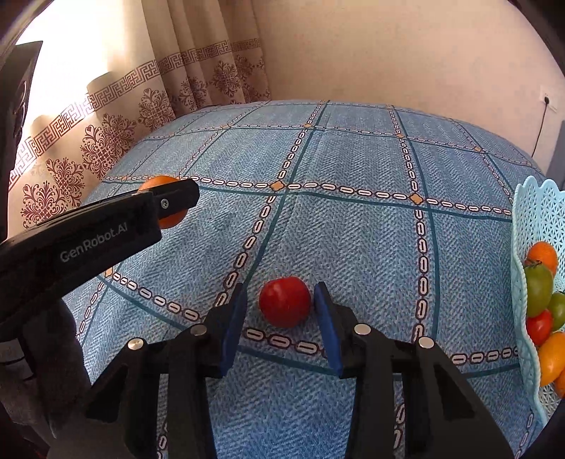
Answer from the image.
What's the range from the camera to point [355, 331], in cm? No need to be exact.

Roughly 7 cm.

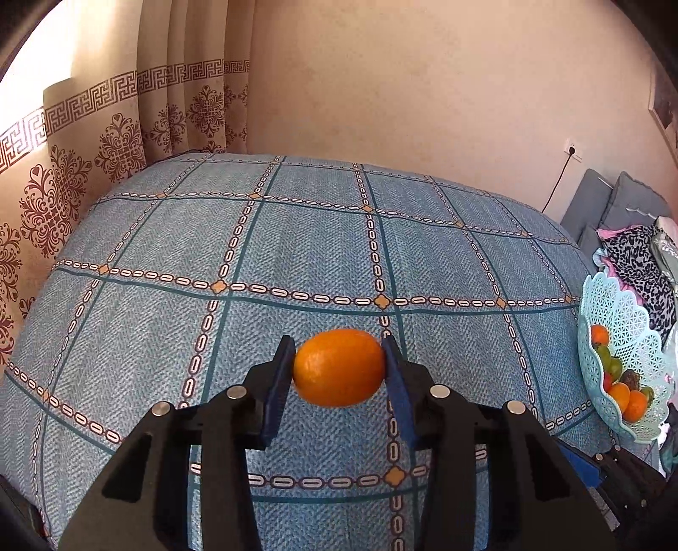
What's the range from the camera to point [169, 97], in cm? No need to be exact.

Roughly 37 cm.

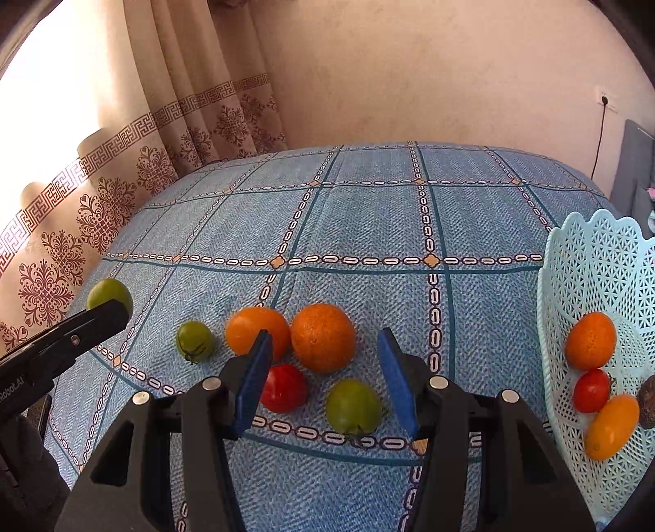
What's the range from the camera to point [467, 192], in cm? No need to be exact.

Roughly 24 cm.

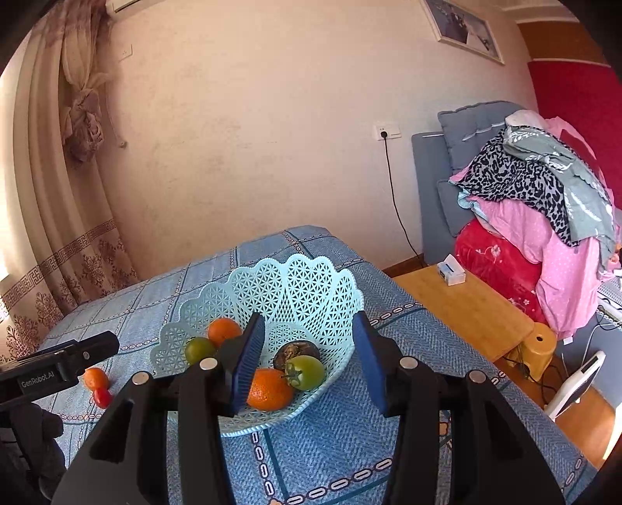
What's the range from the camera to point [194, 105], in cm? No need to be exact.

Roughly 89 cm.

